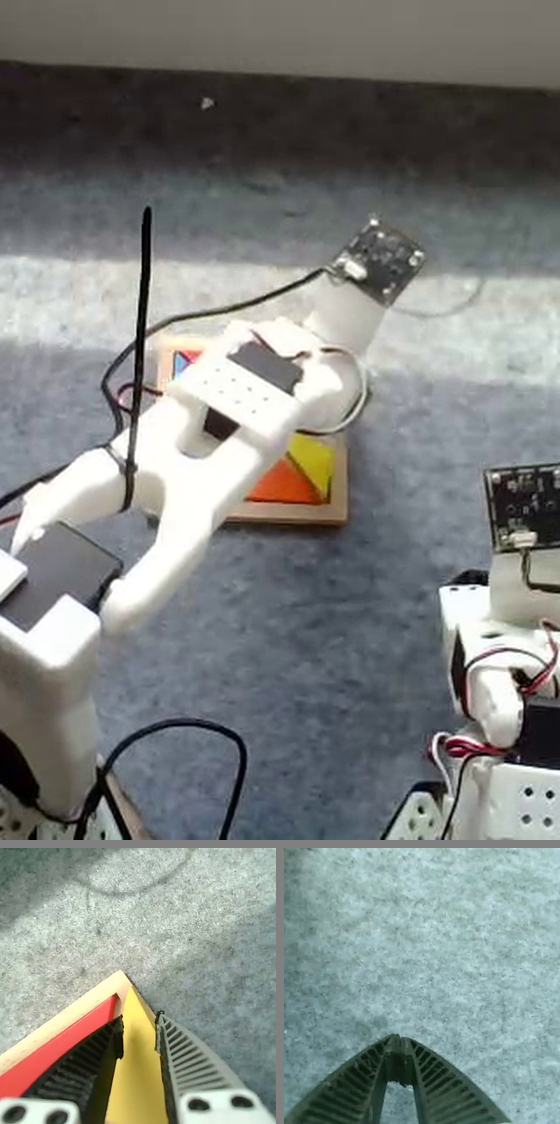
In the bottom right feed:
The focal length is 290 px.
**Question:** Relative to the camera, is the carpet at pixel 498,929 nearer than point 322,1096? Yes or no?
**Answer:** no

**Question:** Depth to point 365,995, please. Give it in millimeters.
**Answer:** Looks like 144mm.

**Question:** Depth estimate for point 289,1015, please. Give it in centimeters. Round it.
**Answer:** 14cm.

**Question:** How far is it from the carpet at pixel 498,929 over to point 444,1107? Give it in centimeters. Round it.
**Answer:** 11cm or so.

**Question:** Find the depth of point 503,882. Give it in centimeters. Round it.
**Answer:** Maybe 17cm.

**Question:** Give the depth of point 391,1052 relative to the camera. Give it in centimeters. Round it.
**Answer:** Close to 11cm.

